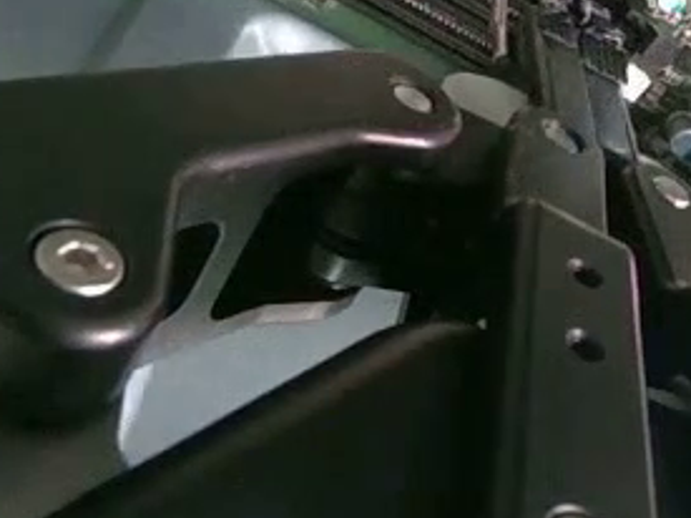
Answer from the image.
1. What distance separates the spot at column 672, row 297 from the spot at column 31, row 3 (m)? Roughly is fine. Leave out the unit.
0.15
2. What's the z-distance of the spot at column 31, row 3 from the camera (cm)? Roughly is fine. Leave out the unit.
21
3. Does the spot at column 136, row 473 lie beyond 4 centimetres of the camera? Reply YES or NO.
YES.
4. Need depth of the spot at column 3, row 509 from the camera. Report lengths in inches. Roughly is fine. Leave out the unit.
3
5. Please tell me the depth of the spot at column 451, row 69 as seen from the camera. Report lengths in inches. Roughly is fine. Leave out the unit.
9
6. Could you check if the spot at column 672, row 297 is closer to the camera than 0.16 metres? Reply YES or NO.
YES.
